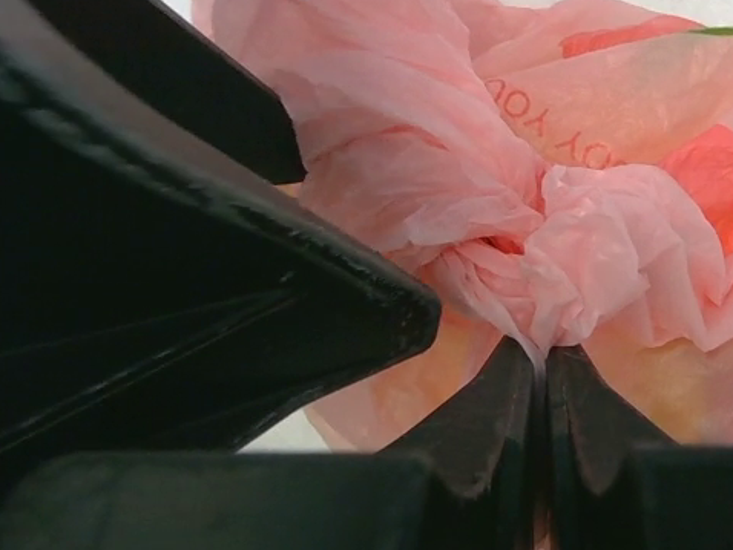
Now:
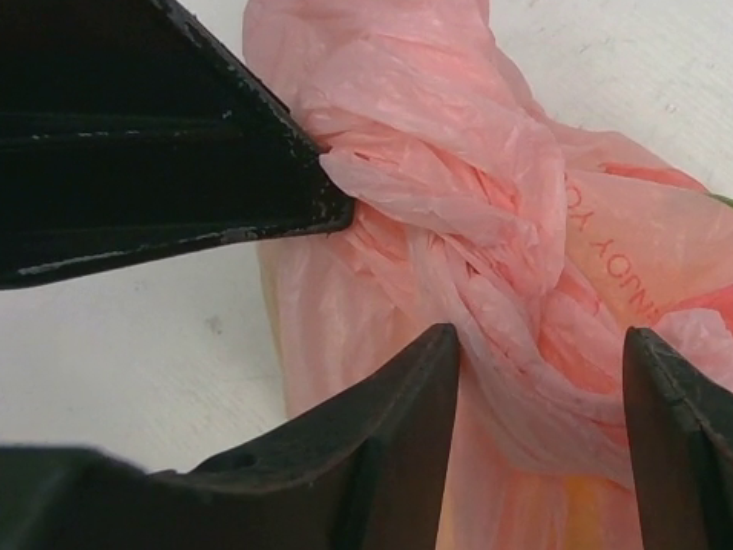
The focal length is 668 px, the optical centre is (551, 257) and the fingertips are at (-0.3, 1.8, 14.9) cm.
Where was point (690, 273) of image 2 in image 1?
[682, 133]
